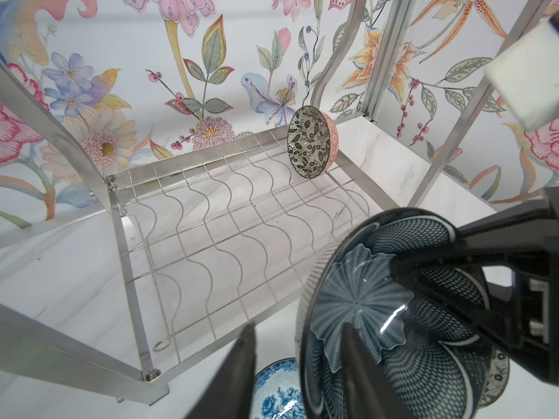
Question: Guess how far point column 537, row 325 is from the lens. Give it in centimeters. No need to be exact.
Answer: 10 cm.

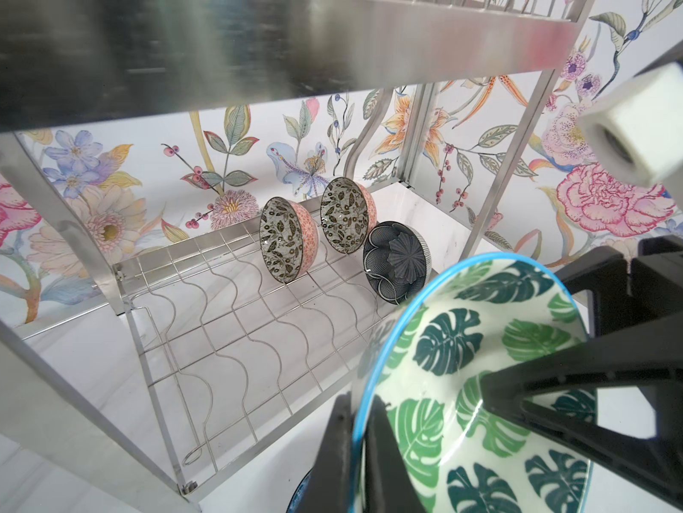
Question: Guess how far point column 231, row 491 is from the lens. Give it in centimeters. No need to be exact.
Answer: 29 cm.

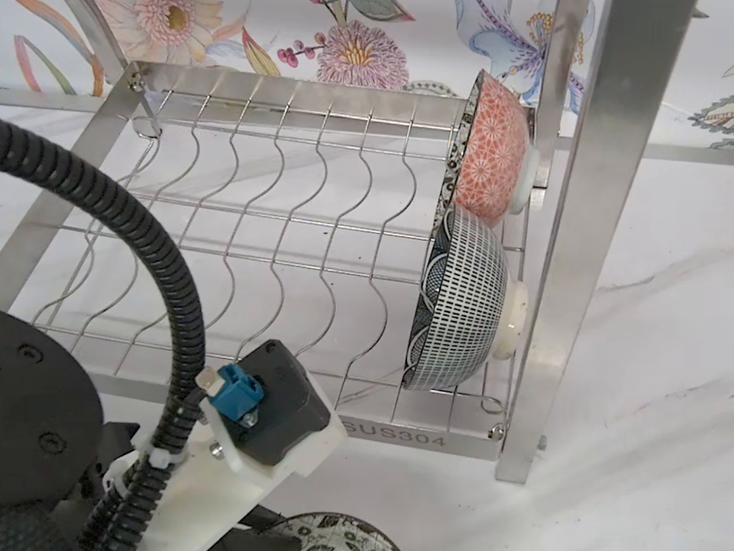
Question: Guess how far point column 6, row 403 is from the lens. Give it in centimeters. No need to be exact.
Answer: 15 cm.

